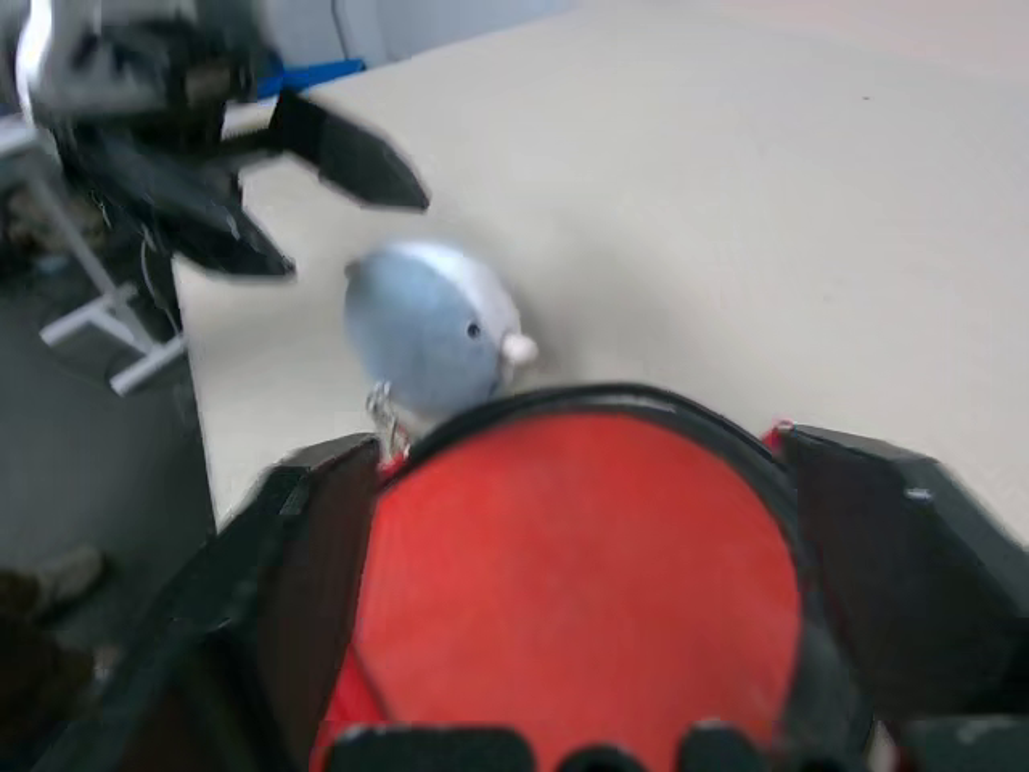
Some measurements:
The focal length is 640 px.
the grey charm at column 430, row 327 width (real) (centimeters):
6.6
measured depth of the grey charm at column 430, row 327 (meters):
0.247
